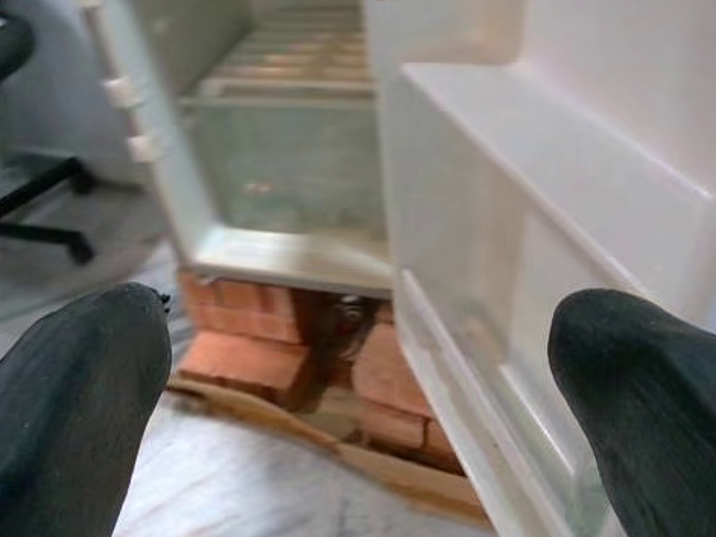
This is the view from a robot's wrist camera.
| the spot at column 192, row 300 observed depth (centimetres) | 101.7 |
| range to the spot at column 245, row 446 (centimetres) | 95.3 |
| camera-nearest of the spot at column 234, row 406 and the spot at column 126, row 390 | spot at column 126, row 390 |
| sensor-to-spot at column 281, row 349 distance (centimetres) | 100.8 |
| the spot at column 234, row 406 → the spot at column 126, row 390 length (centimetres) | 93.2 |
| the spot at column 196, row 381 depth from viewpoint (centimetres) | 100.3 |
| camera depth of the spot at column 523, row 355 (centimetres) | 56.1 |
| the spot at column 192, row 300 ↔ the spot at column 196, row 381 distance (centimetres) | 13.2 |
